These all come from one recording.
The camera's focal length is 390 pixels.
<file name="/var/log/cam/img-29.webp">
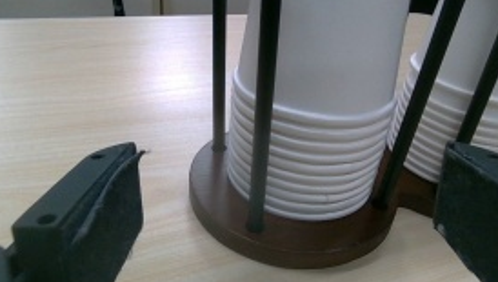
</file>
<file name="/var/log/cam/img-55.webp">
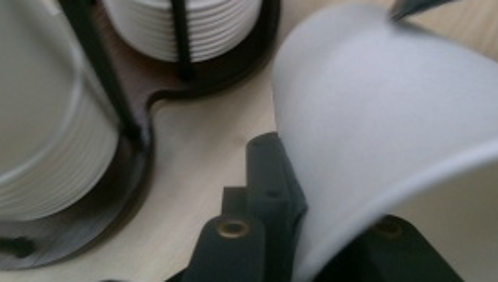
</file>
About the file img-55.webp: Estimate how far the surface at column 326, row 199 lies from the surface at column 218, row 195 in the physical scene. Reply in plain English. roughly 112 millimetres
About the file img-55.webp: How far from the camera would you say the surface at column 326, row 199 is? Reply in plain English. It's about 77 millimetres away.
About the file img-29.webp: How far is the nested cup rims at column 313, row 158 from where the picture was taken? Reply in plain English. 161 millimetres from the camera.
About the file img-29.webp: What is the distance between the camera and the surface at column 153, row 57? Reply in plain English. That's 375 millimetres.
